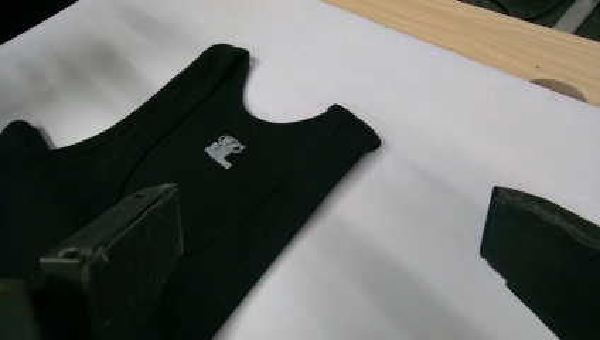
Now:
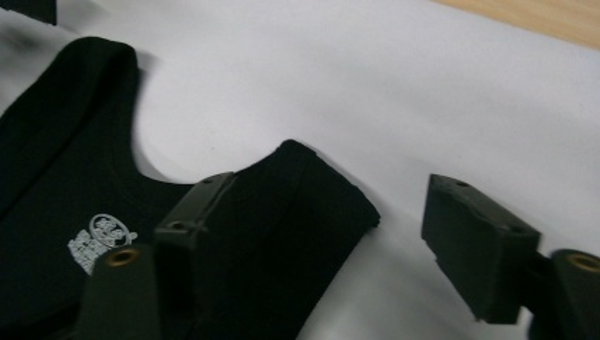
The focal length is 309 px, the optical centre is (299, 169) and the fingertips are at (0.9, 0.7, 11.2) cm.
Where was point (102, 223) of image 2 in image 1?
[225, 139]
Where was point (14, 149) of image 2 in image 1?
[173, 101]
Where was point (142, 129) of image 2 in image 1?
[249, 96]
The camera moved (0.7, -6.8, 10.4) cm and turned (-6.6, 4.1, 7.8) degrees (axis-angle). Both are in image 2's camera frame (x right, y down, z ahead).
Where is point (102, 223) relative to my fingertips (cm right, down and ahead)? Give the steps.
Match in image 1: (225, 139)
Lens distortion: small
Without the rotation = (225, 139) rotated by (6.6, -4.1, -7.8) degrees = (194, 114)
Parallax in y = 114 - 223 = -109 px
Pixels from centre = 114 - 169 = -55 px
Depth = (focal length * move down - pixels from centre * move ahead) / parallax = (309 * (-6.8) - (-55) * 10.4) / (-109) = (-2101.2 - (-572)) / (-109) = -1529.2 / (-109) = 14.0 cm
Right of the camera = (x - centre x) * depth / focal length = (102 - 299) * 14.0 / 309 = -8.9 cm
Down from the camera = (y - centre y) * depth / focal length = (223 - 169) * 14.0 / 309 = 2.4 cm
Offset = (right, down, depth) - fingertips = (-8.9, 2.4, 14.0) - (0.9, 0.7, 11.2) = (-9.8, 1.7, 2.8) cm
Would the fingertips close on that exact spot? no
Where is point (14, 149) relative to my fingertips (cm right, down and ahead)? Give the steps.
Match in image 1: (173, 101)
Lens distortion: small
Without the rotation = (173, 101) rotated by (6.6, -4.1, -7.8) degrees = (131, 80)
Parallax in x = 131 - 14 = 117 px
Pixels from centre = 131 - 299 = -168 px
Depth = (focal length * move right - pixels from centre * move ahead) / parallax = (309 * 0.7 - (-168) * 10.4) / 117 = (216.3 - (-1747.2)) / 117 = 1963.5 / 117 = 16.8 cm
Right of the camera ≈ -15.7 cm
Down from the camera ≈ -1.1 cm
Offset = (right, down, depth) - fingertips = (-15.7, -1.1, 16.8) - (0.9, 0.7, 11.2) = (-16.6, -1.8, 5.6) cm
Would the fingertips close on that exact spot? no
